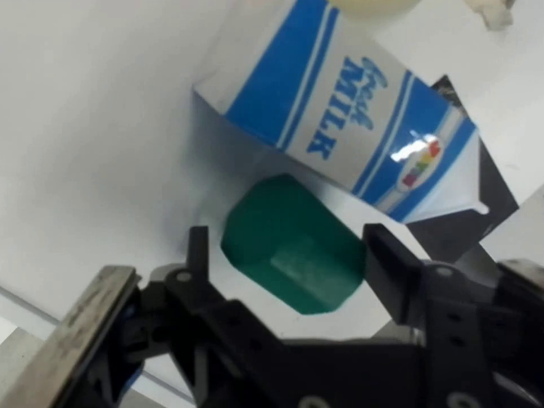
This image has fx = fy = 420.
Q1. What's the grasp width for the green block? Measure in inches. Number only.
A1. 1.5

Q2. The green block — real length? Measure in inches. Number only.
A2. 2.2

